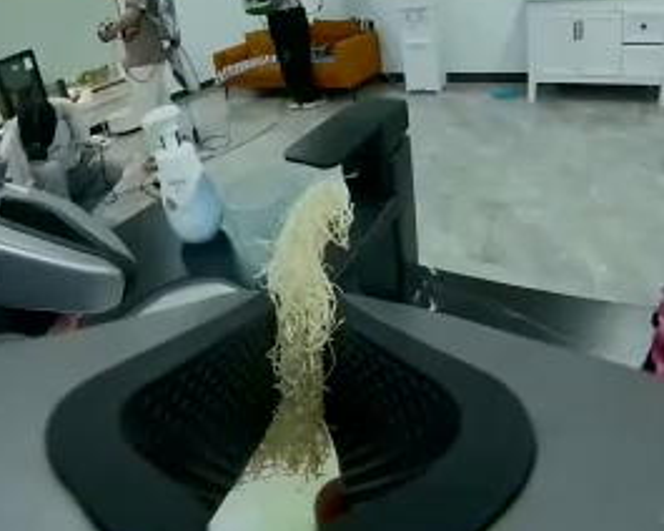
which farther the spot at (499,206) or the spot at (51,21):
The spot at (51,21).
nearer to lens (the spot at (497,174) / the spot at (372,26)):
The spot at (497,174).
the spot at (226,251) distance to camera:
45cm.
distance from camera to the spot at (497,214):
161cm.
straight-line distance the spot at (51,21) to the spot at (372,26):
331cm.
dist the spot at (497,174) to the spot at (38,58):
417cm.
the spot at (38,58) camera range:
277cm.
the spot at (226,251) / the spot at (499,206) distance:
150cm.
